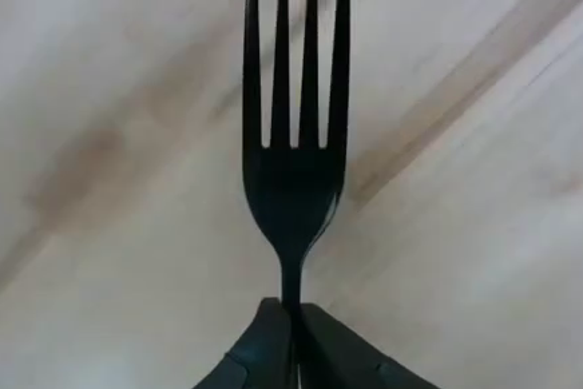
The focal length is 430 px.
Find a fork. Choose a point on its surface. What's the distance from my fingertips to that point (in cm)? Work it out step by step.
Where the fingertips would meet: at (293, 320), depth: about 11.0 cm
Fork: at (293, 174), depth: about 10.1 cm
Forward = object depth - fingertip depth = 10.1 - 11.0 = -0.9 cm
Right of the fingertips: about -0.1 cm
Down from the fingertips: about -3.5 cm
Straight-line distance = sqrt(forward^2 + right^2 + down^2) = sqrt((-0.9)^2 + (-0.1)^2 + (-3.5)^2) = 3.6 cm
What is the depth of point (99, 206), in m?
0.120
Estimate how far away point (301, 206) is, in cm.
10.2
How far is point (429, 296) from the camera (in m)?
0.123
